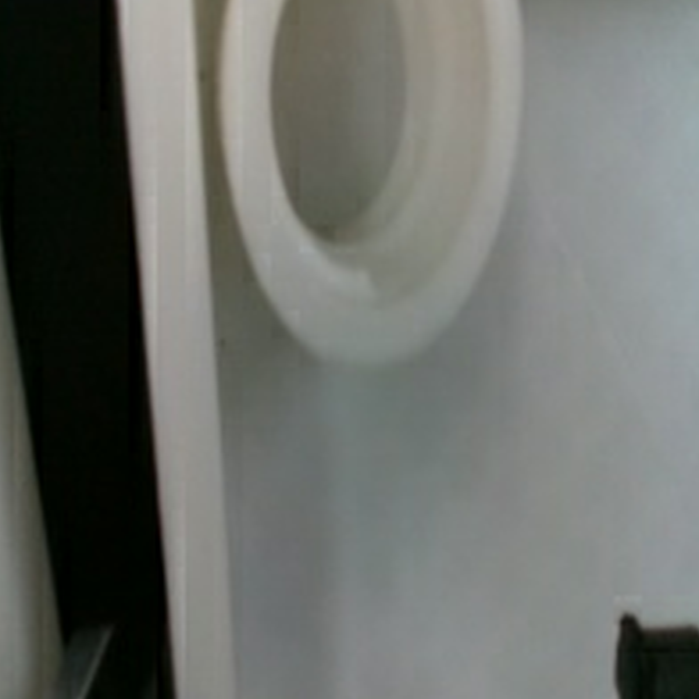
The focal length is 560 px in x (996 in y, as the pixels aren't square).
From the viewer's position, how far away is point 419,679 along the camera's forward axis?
0.348ft

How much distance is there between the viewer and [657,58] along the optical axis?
0.311ft

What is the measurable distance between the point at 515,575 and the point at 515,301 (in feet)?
0.102

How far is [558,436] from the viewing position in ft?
0.341

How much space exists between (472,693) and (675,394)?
5.1cm

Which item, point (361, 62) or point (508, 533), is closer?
point (361, 62)

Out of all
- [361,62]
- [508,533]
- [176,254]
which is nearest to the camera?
[176,254]

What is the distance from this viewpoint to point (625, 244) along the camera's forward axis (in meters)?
0.100

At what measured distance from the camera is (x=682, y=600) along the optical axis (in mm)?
119

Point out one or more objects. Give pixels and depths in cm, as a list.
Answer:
- round ringed socket (369,148): 8.6 cm
- square tabletop (493,504): 10.3 cm

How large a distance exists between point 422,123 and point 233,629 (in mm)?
56

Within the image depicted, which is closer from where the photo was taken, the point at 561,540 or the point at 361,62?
the point at 361,62

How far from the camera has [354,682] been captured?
10.3cm

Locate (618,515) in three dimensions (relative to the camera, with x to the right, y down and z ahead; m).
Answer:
(0.053, 0.018, 0.111)

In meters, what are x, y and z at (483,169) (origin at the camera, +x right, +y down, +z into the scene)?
(0.017, -0.013, 0.069)

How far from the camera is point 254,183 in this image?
64 millimetres

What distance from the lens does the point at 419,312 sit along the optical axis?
0.228 feet

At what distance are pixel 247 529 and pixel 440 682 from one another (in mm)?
42
